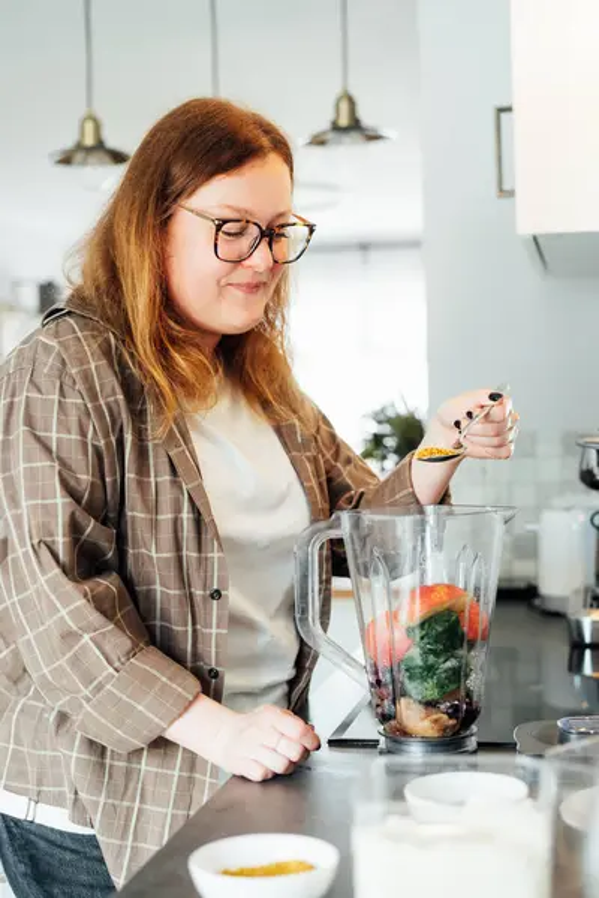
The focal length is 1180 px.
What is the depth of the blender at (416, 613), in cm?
99.8
